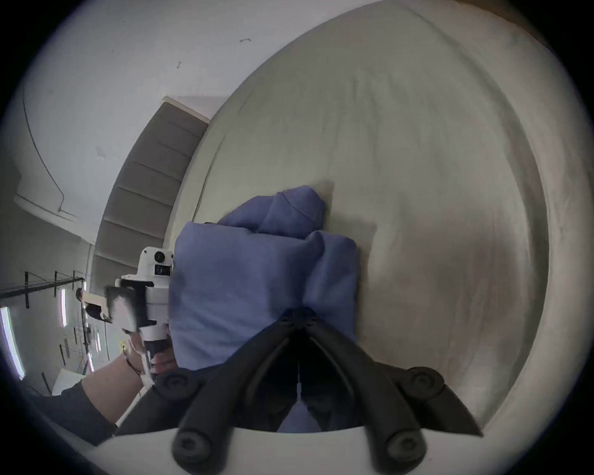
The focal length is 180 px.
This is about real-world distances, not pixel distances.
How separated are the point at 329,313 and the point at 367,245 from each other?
0.045 meters

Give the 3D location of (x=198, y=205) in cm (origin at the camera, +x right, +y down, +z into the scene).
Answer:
(-21.8, -7.1, 35.1)

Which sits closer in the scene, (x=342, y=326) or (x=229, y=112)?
(x=342, y=326)

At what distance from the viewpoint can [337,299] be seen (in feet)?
0.324

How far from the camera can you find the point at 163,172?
27.83 inches

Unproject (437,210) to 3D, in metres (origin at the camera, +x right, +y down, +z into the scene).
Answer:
(0.074, -0.014, 0.074)

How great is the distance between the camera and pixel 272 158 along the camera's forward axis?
7.43 inches

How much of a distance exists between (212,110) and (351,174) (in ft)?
4.040

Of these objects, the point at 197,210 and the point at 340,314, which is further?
the point at 197,210

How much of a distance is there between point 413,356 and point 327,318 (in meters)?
0.055

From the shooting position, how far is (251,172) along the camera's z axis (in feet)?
0.699

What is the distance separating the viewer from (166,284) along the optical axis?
0.598 ft

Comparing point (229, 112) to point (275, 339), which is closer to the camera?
point (275, 339)

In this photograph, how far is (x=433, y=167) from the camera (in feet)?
0.256

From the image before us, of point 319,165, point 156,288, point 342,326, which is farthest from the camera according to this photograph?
point 156,288

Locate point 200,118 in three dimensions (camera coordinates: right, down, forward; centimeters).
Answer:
(-62.8, -77.9, 88.1)

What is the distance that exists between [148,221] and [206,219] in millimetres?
649

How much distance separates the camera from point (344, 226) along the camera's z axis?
110 mm

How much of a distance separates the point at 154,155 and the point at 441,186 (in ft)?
3.571

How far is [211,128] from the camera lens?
0.690 metres

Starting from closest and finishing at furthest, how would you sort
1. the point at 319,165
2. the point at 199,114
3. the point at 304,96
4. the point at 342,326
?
the point at 342,326 → the point at 319,165 → the point at 304,96 → the point at 199,114

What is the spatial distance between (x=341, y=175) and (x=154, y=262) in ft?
0.771

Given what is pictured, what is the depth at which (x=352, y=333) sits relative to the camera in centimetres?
9.3
